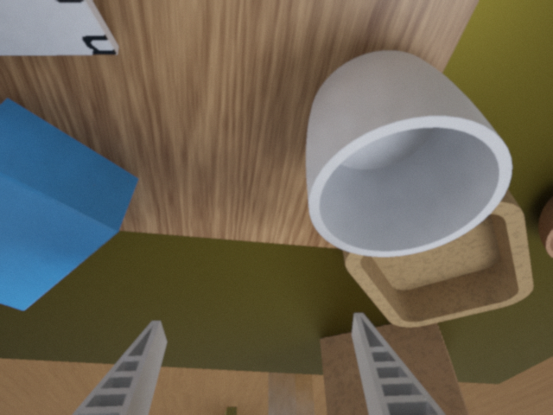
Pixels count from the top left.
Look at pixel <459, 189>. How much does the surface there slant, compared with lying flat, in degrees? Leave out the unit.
88

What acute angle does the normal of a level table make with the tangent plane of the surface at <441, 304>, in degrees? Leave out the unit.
0

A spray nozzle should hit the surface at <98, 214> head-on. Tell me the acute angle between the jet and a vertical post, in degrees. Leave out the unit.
90

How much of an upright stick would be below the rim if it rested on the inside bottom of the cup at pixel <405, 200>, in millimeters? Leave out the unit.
41

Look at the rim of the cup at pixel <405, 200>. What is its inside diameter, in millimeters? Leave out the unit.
52

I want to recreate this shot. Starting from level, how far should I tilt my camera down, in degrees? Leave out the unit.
43

